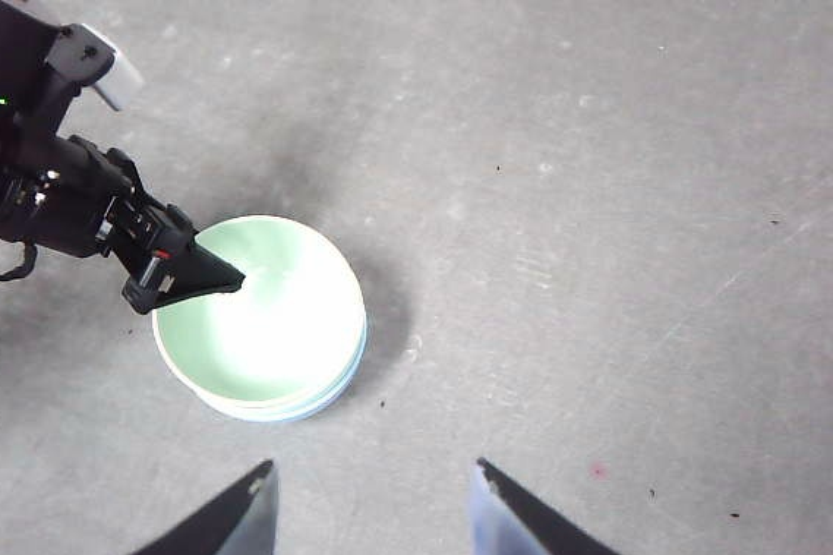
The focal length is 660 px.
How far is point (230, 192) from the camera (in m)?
0.582
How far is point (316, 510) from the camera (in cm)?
46.0
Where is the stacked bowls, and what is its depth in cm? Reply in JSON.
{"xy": [270, 308], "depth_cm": 50.0}
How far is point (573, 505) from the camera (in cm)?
44.8
